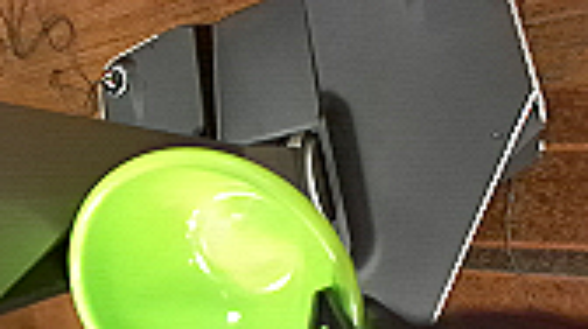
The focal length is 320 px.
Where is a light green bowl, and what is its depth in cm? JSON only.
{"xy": [211, 246], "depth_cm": 16.3}
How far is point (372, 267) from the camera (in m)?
0.366
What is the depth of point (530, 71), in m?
0.327
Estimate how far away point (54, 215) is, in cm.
12.9
